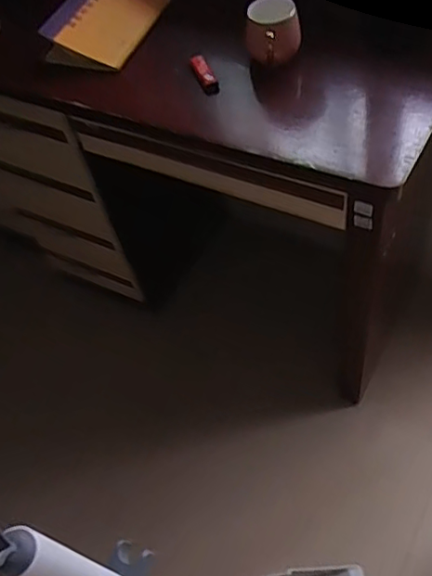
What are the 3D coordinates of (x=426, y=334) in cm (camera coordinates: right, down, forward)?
(51.8, 11.4, 139.4)

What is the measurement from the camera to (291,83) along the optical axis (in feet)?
3.174

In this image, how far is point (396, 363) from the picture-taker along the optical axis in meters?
1.363

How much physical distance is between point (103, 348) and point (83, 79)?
75.1 centimetres

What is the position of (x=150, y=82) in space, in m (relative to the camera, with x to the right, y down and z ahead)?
(-0.114, -0.359, 1.038)

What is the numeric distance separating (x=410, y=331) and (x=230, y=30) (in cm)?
80.2

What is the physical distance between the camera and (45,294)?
151.1cm

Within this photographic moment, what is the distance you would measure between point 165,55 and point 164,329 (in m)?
0.699

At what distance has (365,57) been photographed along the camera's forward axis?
956mm

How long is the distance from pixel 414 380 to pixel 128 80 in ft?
2.927

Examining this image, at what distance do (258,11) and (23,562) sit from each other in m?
0.806

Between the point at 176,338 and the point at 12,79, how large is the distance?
71.3 centimetres

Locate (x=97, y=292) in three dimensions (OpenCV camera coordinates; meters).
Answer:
(-0.318, 0.014, 1.558)

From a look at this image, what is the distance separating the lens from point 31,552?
0.275m

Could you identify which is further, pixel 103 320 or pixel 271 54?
pixel 103 320

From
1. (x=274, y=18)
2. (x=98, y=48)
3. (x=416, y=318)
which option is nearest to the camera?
(x=274, y=18)

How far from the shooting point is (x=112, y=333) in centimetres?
157.0

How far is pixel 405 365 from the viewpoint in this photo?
1355 millimetres

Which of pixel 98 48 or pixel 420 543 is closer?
pixel 98 48

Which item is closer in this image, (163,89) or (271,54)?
(271,54)

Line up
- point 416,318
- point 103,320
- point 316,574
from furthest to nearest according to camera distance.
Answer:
point 103,320 → point 416,318 → point 316,574

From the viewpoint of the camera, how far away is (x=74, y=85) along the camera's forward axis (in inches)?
40.93

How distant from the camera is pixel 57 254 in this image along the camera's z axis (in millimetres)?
1436
